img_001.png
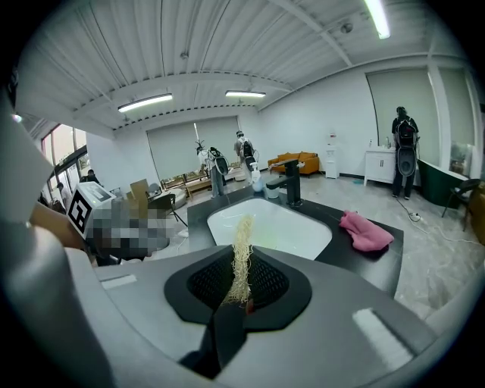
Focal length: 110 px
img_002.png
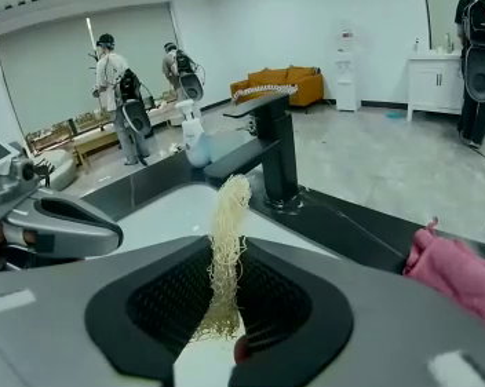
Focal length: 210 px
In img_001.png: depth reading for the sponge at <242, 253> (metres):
0.1
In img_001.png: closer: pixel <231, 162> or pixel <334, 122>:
pixel <334, 122>
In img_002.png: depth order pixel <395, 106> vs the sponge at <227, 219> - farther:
pixel <395, 106>
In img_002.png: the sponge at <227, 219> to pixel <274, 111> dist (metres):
0.2
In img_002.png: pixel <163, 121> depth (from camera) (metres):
3.8
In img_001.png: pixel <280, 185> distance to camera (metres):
0.4
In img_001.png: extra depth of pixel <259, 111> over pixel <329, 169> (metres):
1.8
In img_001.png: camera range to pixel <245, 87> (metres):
2.7
